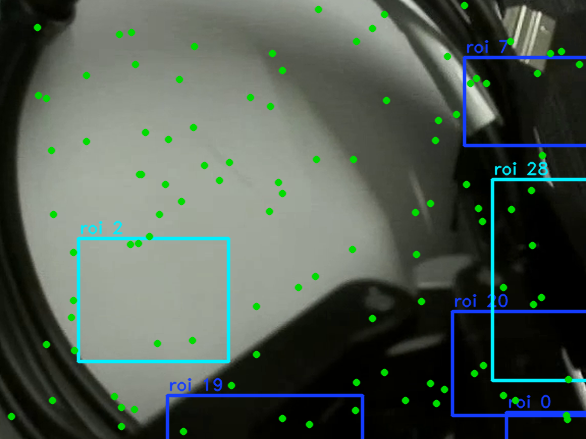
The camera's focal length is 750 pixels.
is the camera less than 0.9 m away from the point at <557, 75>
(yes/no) No.
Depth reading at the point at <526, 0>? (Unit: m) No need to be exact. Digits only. 1.9
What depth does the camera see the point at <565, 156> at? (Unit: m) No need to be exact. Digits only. 1.9
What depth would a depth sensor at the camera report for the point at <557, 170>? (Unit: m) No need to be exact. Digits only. 1.9
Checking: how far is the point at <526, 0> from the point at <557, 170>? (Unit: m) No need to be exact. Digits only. 0.4
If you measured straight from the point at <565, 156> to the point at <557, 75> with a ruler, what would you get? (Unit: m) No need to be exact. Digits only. 0.2
